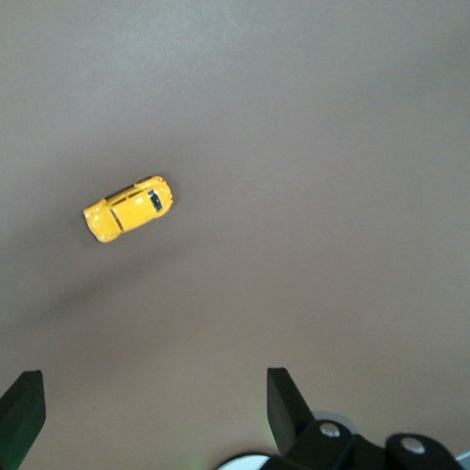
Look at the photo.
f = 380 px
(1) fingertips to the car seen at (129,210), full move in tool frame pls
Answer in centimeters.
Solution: left: 4.7, up: 5.8 and forward: 28.1
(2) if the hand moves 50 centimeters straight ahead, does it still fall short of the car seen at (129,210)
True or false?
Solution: false
